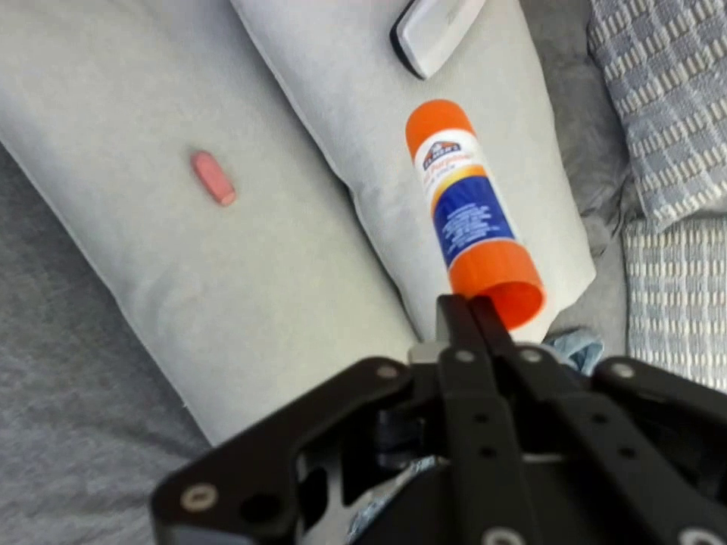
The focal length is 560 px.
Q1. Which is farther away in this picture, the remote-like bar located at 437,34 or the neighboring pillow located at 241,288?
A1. neighboring pillow

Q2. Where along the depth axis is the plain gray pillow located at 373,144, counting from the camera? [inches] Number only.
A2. 23.3

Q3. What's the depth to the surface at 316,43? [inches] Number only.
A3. 20.5

